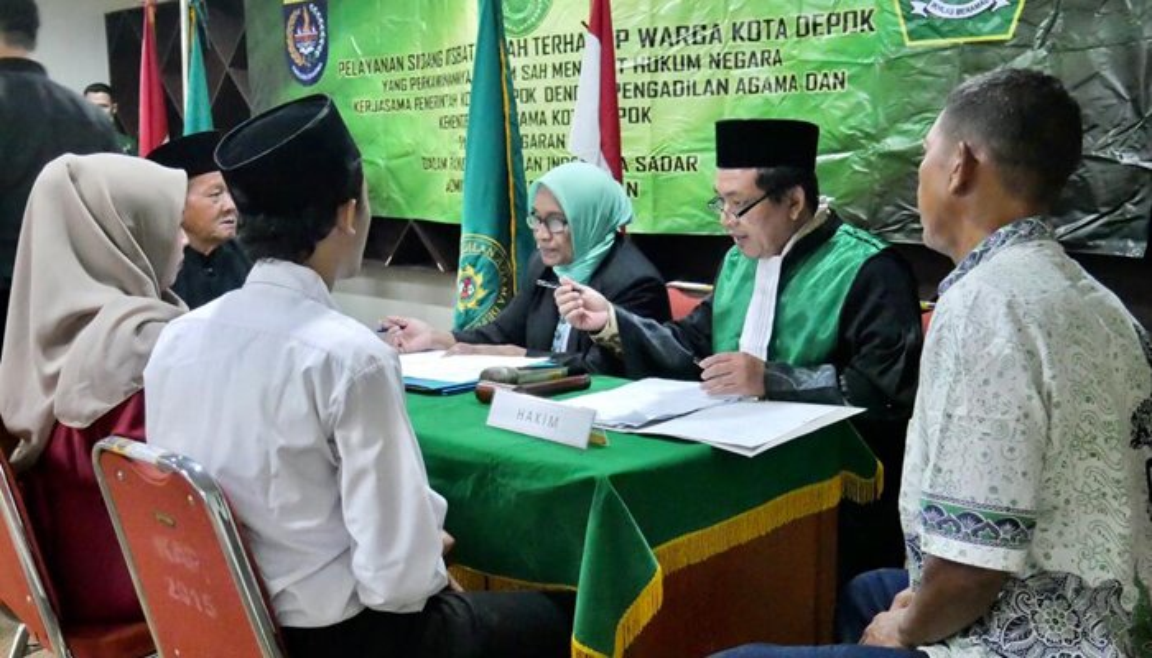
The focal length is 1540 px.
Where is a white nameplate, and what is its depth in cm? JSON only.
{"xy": [542, 418], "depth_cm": 240.4}
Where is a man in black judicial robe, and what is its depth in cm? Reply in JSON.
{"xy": [797, 315], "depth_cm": 301.2}
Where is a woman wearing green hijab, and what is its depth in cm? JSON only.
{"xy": [562, 252], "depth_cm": 349.6}
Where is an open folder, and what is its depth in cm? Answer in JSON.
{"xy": [708, 415], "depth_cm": 252.1}
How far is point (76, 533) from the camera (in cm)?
256.9
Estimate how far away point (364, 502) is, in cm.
210.9
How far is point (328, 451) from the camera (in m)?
2.133
